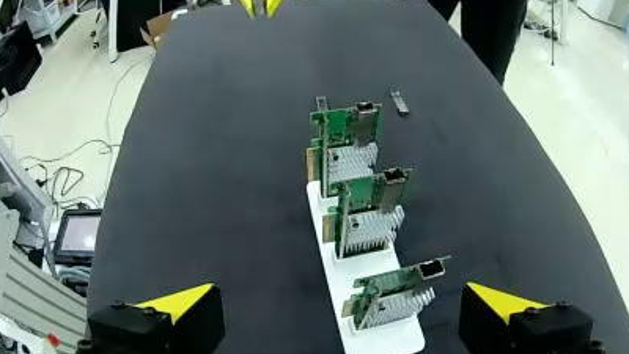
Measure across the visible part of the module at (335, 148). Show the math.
Physical size ≈ 6.5 cm
Edge pixels: (309, 146), (376, 152)
Size in the image = sqrt((376 - 309)^2 + (152 - 146)^2) = 67 px
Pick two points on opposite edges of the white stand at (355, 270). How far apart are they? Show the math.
Physical size ≈ 7.8 cm
Edge pixels: (328, 278), (397, 258)
Size in the image = sqrt((397 - 328)^2 + (278 - 258)^2) = 72 px
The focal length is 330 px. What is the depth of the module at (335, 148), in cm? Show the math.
Distance from the camera = focal length * physical size / size in the image = 330 * 6.5 / 67 = 32.0 cm
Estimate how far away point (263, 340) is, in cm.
29.4
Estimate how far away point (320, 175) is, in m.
0.350
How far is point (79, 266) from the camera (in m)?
0.663
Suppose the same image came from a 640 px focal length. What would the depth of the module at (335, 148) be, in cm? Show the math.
Distance from the camera = focal length * physical size / size in the image = 640 * 6.5 / 67 = 62.1 cm
